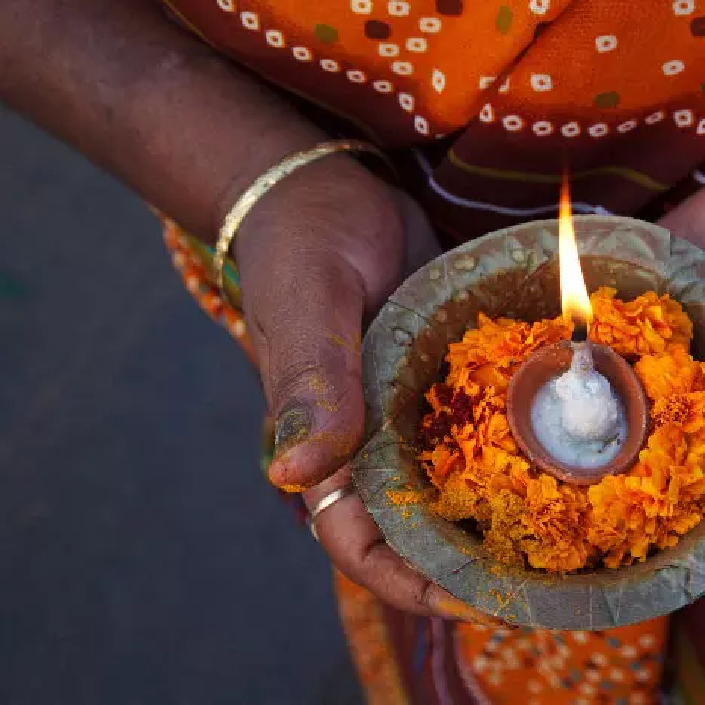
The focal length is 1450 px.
How far does the diya near (575, 418) lie from the point of view of this shot? Measure in cm. Digits only.
Answer: 41.9
